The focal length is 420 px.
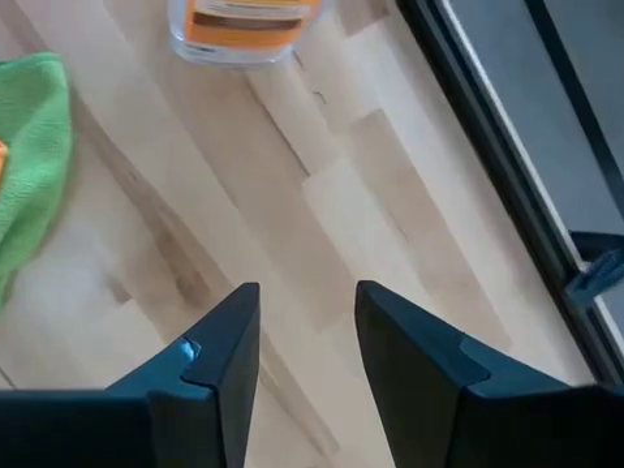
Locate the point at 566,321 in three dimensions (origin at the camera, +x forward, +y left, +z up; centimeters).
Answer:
(37.6, -21.4, -7.4)

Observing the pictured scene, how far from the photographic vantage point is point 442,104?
33.8 cm

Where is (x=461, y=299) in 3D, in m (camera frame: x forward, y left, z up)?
(0.346, -0.117, -0.051)

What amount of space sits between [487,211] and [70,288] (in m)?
0.31

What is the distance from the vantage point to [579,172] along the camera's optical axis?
153.6cm

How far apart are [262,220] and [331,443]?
0.17 meters

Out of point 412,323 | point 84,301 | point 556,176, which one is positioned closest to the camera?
point 412,323

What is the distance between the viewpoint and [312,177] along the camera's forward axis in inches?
11.97

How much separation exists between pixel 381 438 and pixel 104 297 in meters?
0.23

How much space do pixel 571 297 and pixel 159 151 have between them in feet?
1.08

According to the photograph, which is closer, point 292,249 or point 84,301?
point 84,301

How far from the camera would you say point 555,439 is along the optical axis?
0.05 meters

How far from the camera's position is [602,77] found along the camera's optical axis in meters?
1.57

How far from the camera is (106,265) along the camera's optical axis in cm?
26.0

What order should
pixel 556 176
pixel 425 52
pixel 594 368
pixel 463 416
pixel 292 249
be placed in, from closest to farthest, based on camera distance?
pixel 463 416, pixel 292 249, pixel 425 52, pixel 594 368, pixel 556 176

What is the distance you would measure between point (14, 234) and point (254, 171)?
14.9cm

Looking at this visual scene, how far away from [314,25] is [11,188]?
223 mm

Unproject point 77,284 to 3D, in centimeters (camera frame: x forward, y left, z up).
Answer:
(25.5, 14.7, -3.2)

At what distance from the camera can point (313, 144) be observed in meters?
0.30

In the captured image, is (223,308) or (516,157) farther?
(516,157)

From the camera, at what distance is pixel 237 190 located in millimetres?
287

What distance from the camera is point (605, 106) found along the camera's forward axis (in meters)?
1.57
